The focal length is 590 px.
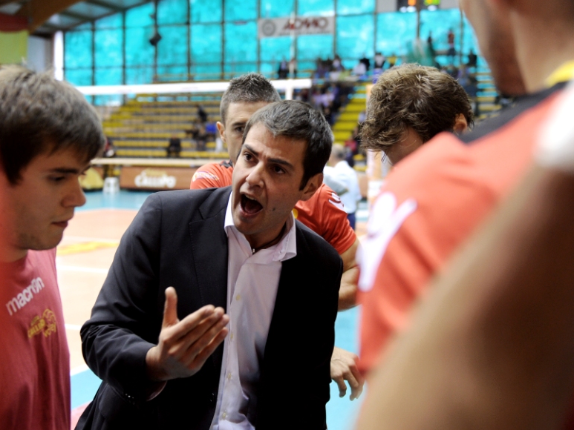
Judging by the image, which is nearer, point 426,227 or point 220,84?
point 426,227

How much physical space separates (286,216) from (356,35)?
84.2ft

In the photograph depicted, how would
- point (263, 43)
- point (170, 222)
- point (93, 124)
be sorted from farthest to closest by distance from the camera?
1. point (263, 43)
2. point (170, 222)
3. point (93, 124)

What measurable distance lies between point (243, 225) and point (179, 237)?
10.4 inches

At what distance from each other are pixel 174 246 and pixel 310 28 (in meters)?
26.2

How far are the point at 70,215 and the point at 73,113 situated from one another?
0.36 meters

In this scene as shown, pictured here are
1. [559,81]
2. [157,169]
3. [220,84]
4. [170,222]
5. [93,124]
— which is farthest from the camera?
[157,169]

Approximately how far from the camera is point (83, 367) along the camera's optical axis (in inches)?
208

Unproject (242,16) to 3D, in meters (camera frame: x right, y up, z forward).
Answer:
(-2.16, 9.63, 28.10)

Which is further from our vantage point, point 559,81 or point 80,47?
point 80,47

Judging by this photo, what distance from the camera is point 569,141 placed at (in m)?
0.39

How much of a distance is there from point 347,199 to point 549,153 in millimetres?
7891

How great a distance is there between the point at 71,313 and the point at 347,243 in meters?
4.19

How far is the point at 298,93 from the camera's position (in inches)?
934

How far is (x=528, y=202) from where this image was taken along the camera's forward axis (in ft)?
1.34

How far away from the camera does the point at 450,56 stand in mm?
22955

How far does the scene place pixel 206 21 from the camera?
2865 centimetres

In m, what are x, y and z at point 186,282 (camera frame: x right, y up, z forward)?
(-0.38, -0.26, 2.23)

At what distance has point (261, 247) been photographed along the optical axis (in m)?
2.49

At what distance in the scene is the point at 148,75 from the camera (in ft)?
97.1

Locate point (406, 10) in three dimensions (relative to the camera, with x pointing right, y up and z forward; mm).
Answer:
(4918, 8457, 24074)

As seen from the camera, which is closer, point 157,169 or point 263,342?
point 263,342

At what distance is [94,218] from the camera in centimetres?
1430
